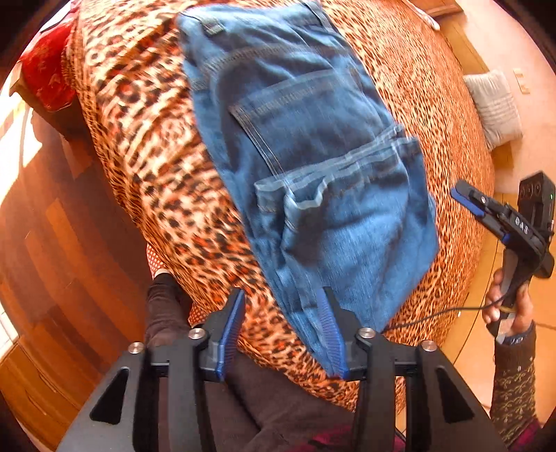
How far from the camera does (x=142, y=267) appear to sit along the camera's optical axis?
26.74 inches

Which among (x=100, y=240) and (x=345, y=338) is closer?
(x=345, y=338)

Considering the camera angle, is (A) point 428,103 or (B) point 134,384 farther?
(A) point 428,103

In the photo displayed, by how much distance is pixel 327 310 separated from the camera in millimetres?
91

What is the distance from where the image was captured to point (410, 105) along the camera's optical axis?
10.84 inches

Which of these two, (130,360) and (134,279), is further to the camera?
(134,279)

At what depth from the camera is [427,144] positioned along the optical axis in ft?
1.000

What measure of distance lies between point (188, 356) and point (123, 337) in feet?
3.129

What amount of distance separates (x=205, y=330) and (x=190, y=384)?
2.7 centimetres

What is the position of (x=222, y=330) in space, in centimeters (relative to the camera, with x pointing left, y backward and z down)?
(2.3, -7.6, 3.7)

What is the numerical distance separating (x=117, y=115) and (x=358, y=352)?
0.199 metres

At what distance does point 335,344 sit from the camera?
0.074 metres

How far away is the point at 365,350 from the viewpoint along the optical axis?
65 mm

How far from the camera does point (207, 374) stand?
0.199 ft

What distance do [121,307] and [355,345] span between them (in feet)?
2.999

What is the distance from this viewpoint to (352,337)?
7.1 centimetres

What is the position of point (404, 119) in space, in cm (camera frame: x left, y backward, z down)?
(-20.3, -26.7, -18.9)
